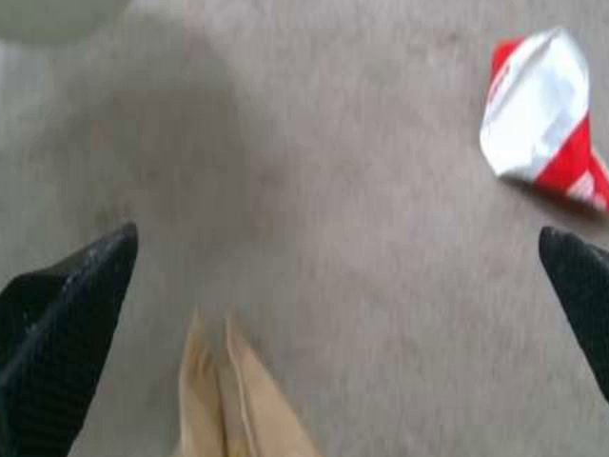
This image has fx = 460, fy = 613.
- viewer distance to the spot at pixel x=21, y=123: 334 millimeters
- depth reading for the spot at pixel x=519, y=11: 487 millimeters
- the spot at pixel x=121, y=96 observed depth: 375 millimeters
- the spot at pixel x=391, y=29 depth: 451 millimeters
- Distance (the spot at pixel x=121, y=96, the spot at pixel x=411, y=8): 291 millimeters
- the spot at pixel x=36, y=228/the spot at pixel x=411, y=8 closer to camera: the spot at pixel x=36, y=228
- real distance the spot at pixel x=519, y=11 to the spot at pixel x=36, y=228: 476 millimeters
